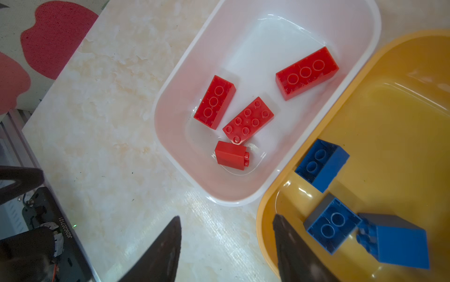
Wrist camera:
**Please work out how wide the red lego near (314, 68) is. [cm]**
About 3.5 centimetres, judging by the image.

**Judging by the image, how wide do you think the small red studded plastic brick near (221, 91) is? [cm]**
About 3.6 centimetres across.

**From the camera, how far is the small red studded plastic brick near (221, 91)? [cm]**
Somewhere near 22.2 centimetres.

